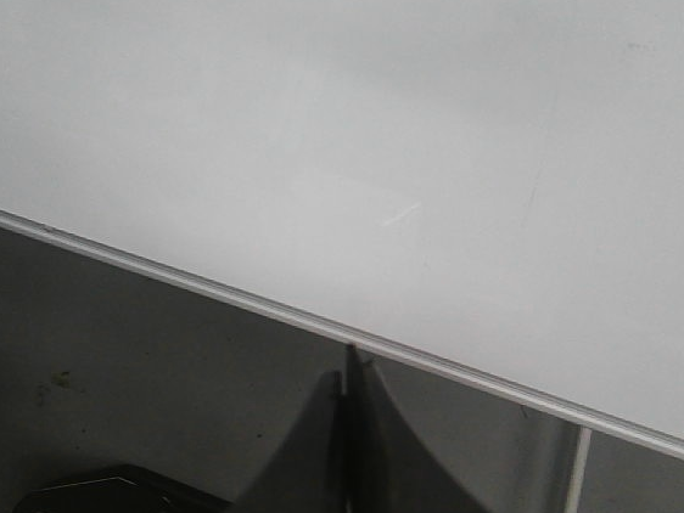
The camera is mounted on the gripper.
Question: Can you tell how far the point at (88,103) is from the camera, in cm? No need to be exact.
Answer: Approx. 41 cm.

Question: What's the range from the camera to the point at (54,427), in cm? No need to be exact.
Answer: Approx. 110 cm.

Question: Which is at less depth: the point at (71,372) or the point at (117,162)?
Answer: The point at (117,162).

Question: which one closer to camera, the point at (270,336) or the point at (667,302)?
Answer: The point at (667,302).

Question: What's the spatial distance between the point at (667,302) and the point at (54,427), in cm? No need to be exact.
Answer: Approx. 107 cm.

Question: distance from camera to the point at (122,254), in cm? No need to be exact.
Answer: Approx. 48 cm.

